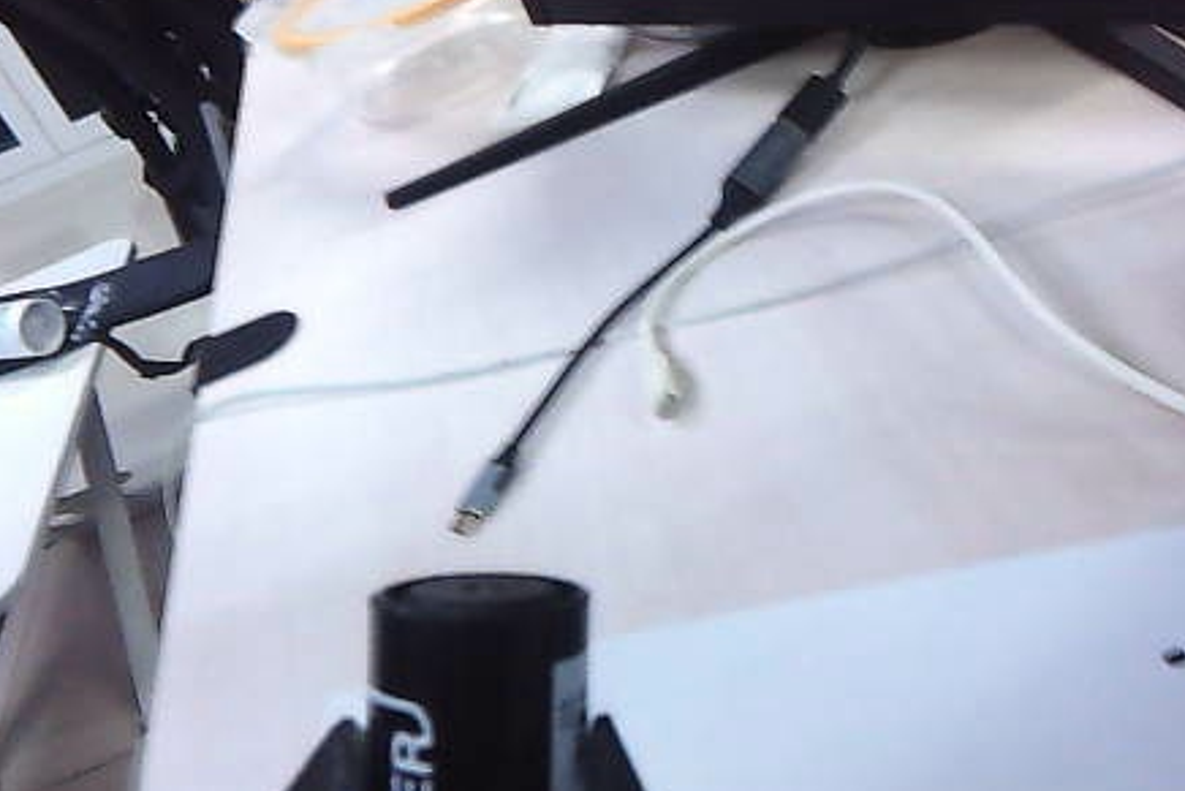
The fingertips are 7.7 inches off the tabletop.
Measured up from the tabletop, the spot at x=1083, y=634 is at 0.0 inches.
